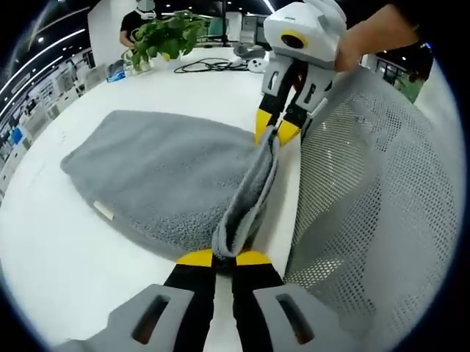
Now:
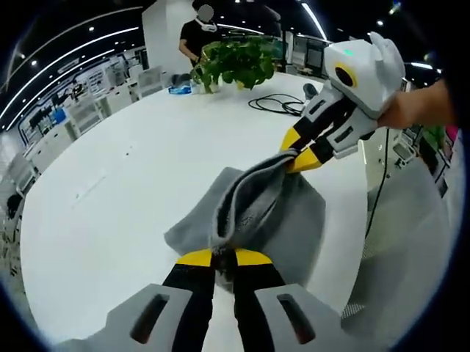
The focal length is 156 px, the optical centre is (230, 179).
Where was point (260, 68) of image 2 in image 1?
[183, 37]
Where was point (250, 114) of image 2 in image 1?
[172, 77]
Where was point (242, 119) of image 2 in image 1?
[163, 82]
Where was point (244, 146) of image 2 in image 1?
[157, 99]
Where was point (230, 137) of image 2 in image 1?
[146, 97]
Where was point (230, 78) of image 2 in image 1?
[155, 52]
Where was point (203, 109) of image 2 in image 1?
[131, 85]
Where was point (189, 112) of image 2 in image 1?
[119, 90]
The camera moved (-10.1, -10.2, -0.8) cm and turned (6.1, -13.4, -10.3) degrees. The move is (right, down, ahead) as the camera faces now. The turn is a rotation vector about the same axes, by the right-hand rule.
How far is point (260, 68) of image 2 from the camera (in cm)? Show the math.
Match in image 1: (183, 37)
Lens distortion: too large to triangulate
Estimated depth: about 49.2 cm
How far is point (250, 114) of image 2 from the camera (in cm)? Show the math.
Match in image 1: (172, 77)
Lens distortion: too large to triangulate
Estimated depth: about 50.9 cm
